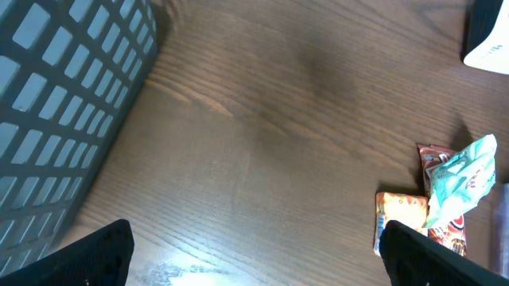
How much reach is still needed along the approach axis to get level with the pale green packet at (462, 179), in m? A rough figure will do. 0.17
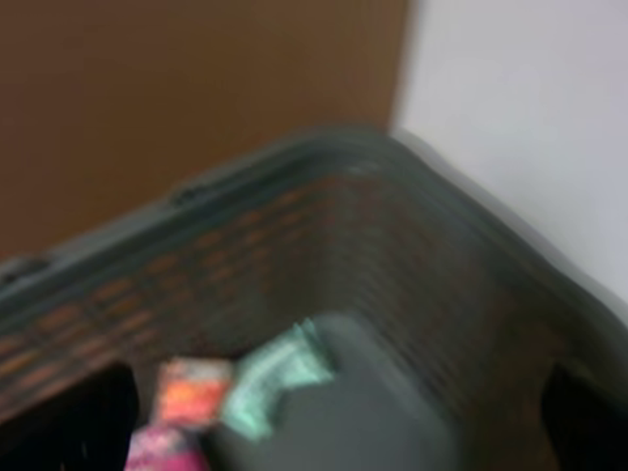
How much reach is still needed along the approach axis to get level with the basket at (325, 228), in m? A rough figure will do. 0.27
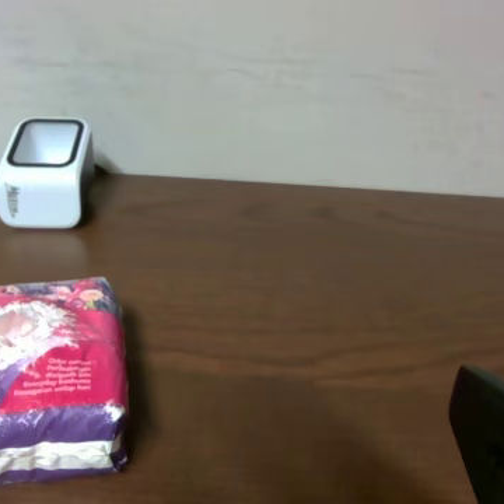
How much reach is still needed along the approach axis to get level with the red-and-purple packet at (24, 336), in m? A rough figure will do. 0.14
